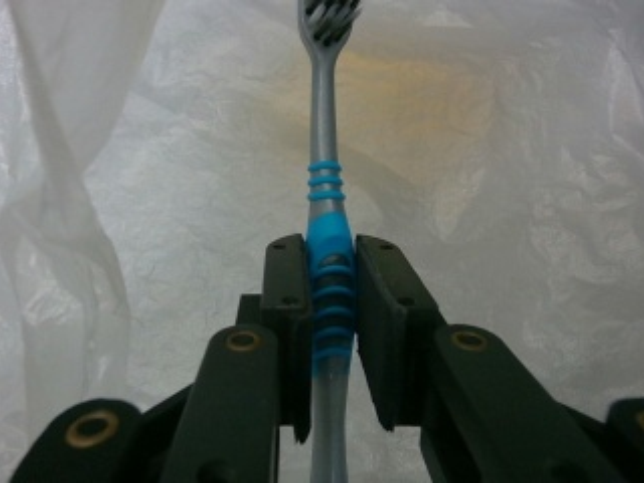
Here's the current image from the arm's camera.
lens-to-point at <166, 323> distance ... 0.161 m
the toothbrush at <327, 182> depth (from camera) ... 0.116 m
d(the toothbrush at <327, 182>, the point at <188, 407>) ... 0.073 m
